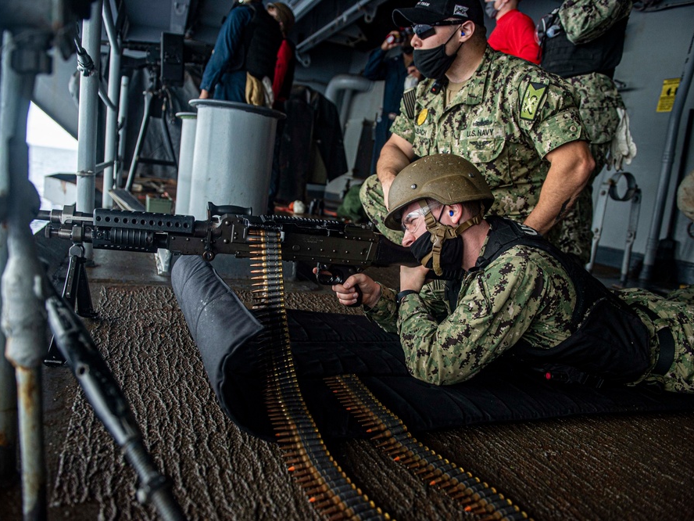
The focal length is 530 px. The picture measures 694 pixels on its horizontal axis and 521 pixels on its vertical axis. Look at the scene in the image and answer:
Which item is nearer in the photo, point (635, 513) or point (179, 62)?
point (635, 513)

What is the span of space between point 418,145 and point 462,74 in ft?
1.76

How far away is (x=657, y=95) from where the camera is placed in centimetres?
560

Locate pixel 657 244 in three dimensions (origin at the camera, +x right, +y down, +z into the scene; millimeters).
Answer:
(3196, -165, 5479)

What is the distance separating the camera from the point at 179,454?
57.1 inches

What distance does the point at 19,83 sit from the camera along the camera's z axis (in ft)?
3.00

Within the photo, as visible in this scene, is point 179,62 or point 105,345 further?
point 179,62

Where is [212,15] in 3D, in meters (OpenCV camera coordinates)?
(-2.66, -4.86, 10.40)

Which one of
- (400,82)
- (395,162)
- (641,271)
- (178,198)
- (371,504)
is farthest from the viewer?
(400,82)

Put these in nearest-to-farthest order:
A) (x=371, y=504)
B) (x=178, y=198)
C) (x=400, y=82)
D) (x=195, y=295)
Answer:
1. (x=371, y=504)
2. (x=195, y=295)
3. (x=178, y=198)
4. (x=400, y=82)

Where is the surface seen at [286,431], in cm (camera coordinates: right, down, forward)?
(-18, 51, 158)

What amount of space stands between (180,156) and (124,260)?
1.05 m

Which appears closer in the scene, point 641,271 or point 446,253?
point 446,253

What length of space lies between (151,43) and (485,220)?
19.5ft

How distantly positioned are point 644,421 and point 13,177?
2290 millimetres

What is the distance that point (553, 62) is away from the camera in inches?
163

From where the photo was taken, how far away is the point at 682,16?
5.35m

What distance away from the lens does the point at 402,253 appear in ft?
8.32

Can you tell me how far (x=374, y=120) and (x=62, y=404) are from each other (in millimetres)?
9974

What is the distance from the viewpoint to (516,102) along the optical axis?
2814 millimetres

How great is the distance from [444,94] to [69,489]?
9.07ft

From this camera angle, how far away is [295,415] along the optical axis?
1632 millimetres

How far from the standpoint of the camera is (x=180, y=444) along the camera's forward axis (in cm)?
150
